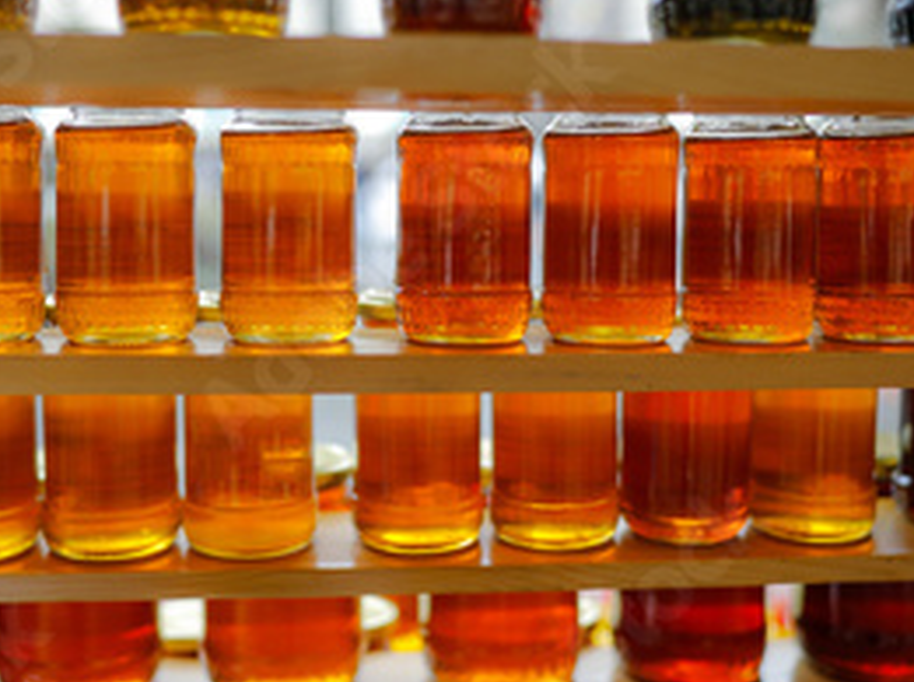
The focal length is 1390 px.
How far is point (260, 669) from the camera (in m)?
0.807
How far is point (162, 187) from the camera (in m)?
0.767
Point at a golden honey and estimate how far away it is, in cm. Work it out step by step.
Pixel: (124, 225)
Endpoints: (124, 110), (124, 341)
Size in the image = 341 - 110 = 231 px
True size ~ 12.8 cm
Depth = focal length * true size / size in the image = 1390 * 12.8 / 231 = 77.0 cm
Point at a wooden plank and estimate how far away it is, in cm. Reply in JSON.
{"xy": [495, 365], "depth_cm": 72.0}
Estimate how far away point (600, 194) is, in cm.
78.9
